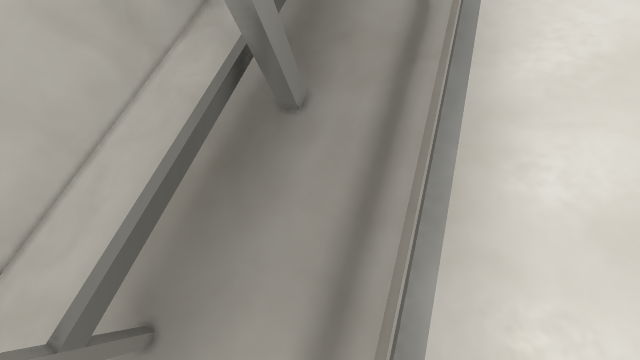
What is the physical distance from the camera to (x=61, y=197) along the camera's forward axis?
117.7 cm

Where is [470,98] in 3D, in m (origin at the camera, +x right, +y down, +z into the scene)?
(0.595, -0.322, 0.914)

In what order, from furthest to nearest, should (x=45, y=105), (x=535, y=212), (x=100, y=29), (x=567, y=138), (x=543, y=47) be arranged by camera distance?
1. (x=100, y=29)
2. (x=45, y=105)
3. (x=543, y=47)
4. (x=567, y=138)
5. (x=535, y=212)

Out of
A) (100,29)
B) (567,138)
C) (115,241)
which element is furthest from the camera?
(100,29)

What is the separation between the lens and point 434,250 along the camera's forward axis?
18.73 inches

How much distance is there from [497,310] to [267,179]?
0.857 meters

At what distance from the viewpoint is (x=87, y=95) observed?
119.5cm

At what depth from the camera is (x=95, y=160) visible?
1.237m

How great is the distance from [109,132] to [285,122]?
41.73 inches

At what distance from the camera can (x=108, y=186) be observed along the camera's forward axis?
113.8cm

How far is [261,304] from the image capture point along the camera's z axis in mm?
770

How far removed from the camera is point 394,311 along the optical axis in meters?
0.682

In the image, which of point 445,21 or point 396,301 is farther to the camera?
point 445,21

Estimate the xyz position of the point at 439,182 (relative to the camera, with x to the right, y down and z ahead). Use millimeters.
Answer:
(274, 6, 529)

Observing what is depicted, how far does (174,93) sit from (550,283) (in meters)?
1.800

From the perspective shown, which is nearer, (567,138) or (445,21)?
(567,138)

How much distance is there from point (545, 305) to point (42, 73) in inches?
81.20

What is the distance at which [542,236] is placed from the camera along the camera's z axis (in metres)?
0.682

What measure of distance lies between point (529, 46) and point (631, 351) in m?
1.048

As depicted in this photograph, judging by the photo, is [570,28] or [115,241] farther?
[570,28]

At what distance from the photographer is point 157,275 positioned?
891mm

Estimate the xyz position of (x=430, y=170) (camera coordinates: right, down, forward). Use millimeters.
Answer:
(260, -22, 545)

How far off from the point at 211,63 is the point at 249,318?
53.49 inches
